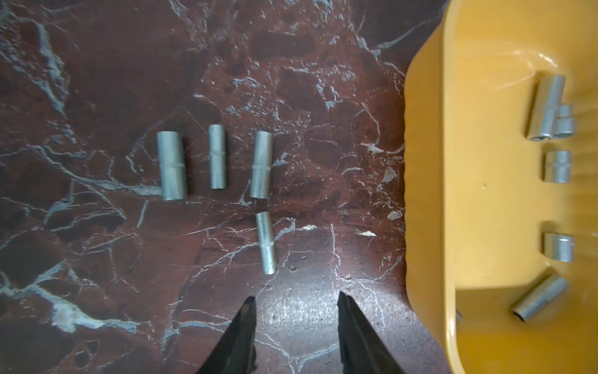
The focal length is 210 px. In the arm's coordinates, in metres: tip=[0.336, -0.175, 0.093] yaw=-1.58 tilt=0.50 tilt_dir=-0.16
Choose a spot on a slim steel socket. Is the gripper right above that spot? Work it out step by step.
Slim steel socket: at (171, 156)
Spot straight below the gripper: (290, 253)
Gap right in the picture: about -0.089 m
Gap up in the picture: about 0.073 m
Picture right, in the arm's axes = (cos(yaw), sin(yaw)) = (cos(-1.58), sin(-1.58)) = (-0.009, -1.000)
Picture up, in the arm's axes = (-sin(yaw), cos(yaw)) = (1.000, -0.009)
Move = gap right * picture right + gap up * picture up = -0.089 * (-0.009, -1.000) + 0.073 * (1.000, -0.009) = (0.074, 0.088) m
Goal = tip + move = (0.336, -0.175) + (0.074, 0.088) = (0.410, -0.087) m
Length of the move = sqrt(0.074^2 + 0.088^2) = 0.115 m
Lined up (within 0.02 m)? 0.115 >= 0.02, so no
